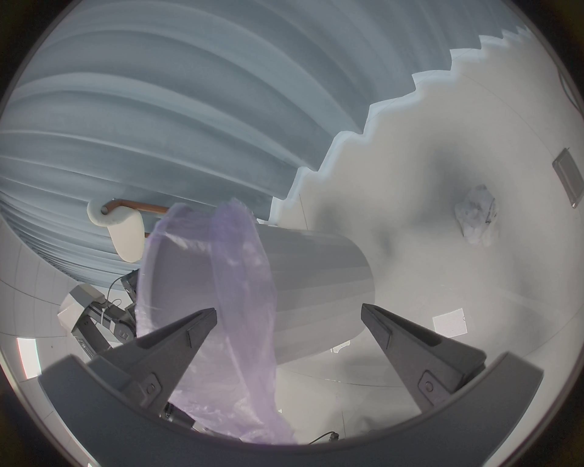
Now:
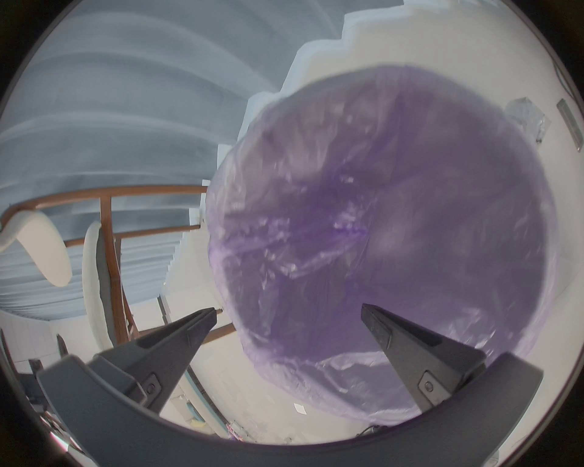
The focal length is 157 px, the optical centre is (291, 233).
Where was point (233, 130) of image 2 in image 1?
[284, 191]
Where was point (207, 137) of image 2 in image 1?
[267, 192]
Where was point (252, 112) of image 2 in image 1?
[300, 178]
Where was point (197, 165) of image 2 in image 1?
[257, 208]
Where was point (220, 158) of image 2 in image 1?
[273, 206]
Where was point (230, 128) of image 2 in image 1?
[283, 189]
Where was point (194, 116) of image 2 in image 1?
[260, 180]
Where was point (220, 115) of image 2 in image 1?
[277, 180]
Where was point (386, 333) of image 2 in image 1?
on the gripper
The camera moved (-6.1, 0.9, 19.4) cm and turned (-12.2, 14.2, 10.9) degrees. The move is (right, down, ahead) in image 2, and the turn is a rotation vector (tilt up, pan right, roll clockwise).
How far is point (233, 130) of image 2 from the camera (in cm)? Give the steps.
Match in image 1: (284, 191)
Lens distortion: too large to triangulate
Depth by eye ≈ 40.2 cm
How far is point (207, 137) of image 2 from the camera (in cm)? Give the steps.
Match in image 1: (267, 192)
Lens distortion: too large to triangulate
Depth by eye ≈ 37.9 cm
